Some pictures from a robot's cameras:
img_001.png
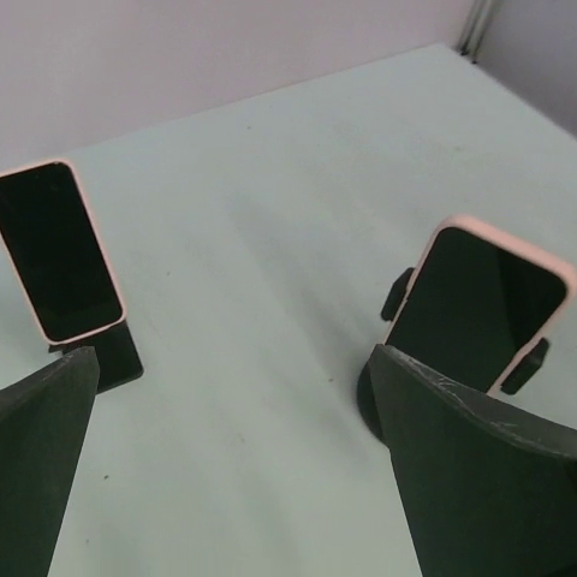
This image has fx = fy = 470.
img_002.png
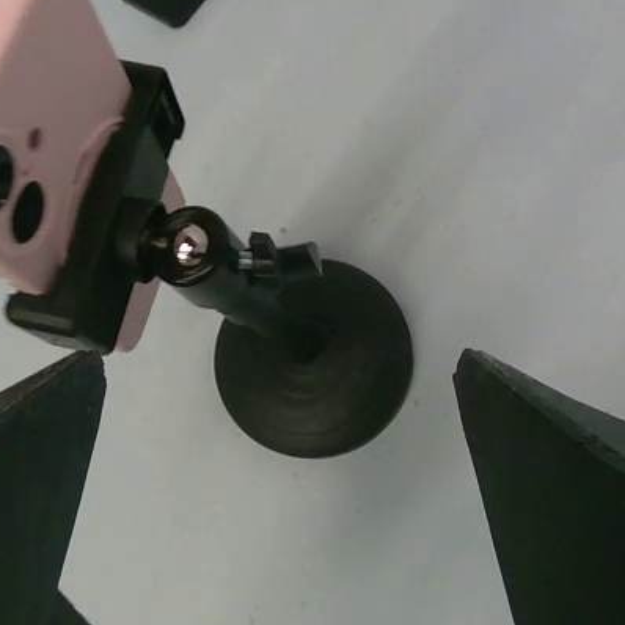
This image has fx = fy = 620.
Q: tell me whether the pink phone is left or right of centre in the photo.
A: left
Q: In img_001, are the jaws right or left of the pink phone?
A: left
